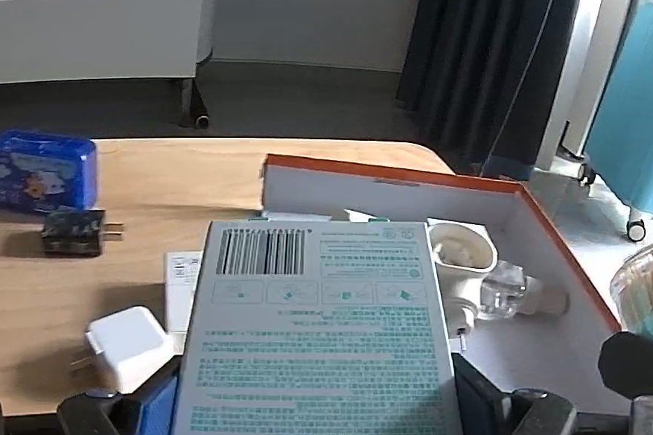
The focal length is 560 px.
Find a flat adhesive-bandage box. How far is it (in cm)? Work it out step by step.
Location: (321, 364)
Edges: (182, 369), (452, 366)
Span in pixels = sqrt((452 - 182)^2 + (369 - 366)^2) = 270 px
Real span: about 6.6 cm
Depth = focal length * real span / span in pixels = 560 * 6.6 / 270 = 13.7 cm
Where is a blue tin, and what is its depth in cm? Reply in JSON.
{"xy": [43, 172], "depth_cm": 38.8}
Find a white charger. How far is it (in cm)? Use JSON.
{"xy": [127, 349], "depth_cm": 28.1}
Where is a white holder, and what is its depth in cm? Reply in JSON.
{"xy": [462, 252], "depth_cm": 37.1}
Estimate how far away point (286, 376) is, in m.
0.13
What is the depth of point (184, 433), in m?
0.12
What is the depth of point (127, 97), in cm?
153.9
